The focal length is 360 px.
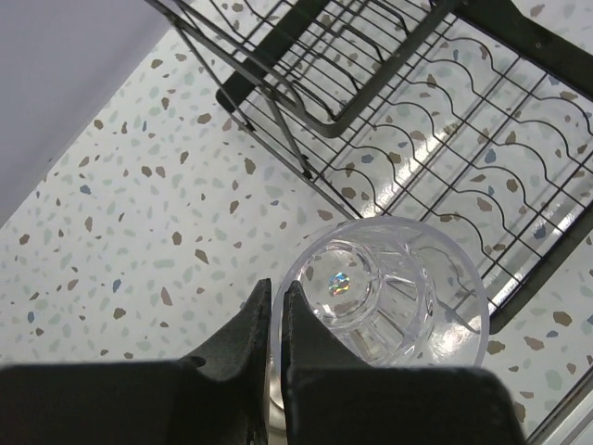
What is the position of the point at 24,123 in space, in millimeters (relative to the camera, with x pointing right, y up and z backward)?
(-393, 144, -505)

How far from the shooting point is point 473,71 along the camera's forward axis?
1.470ft

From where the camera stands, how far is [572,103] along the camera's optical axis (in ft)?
1.366

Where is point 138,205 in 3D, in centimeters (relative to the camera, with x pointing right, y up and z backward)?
(-23.3, 2.9, -51.2)

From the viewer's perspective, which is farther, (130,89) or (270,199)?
(130,89)

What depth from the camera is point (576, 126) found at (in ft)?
1.354

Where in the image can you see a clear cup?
(394, 301)

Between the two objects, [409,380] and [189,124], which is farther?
[189,124]

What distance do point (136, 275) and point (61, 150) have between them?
0.242 meters

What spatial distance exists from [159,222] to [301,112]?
0.353 metres

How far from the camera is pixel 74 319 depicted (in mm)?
505

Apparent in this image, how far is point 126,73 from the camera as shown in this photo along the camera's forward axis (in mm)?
551

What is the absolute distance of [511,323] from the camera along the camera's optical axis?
398 millimetres

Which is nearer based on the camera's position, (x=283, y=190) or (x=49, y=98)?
(x=283, y=190)

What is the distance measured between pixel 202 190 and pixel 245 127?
0.361ft

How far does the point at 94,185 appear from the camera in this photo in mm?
532

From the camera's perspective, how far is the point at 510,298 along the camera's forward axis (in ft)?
1.228

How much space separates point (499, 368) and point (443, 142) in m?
0.268
